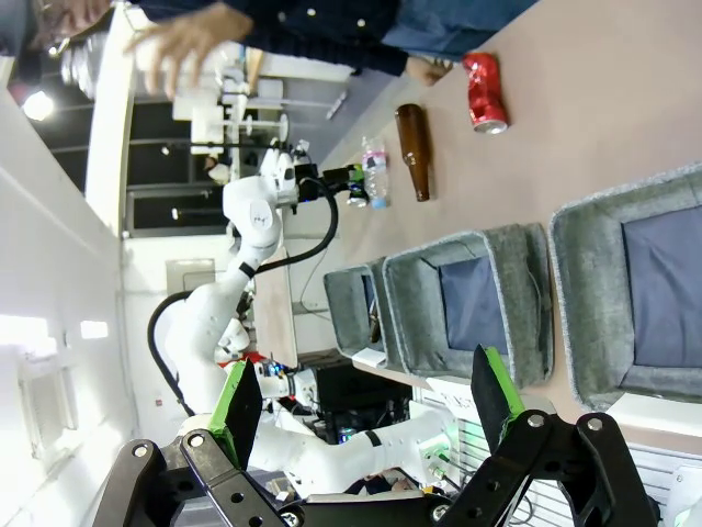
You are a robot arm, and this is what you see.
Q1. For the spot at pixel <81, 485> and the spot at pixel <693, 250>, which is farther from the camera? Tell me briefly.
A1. The spot at pixel <81, 485> lies farther out.

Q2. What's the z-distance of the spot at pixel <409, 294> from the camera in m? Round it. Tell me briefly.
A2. Depth: 0.7m.

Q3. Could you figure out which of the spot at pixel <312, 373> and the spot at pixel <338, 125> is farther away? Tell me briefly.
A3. The spot at pixel <338, 125> is the more distant one.

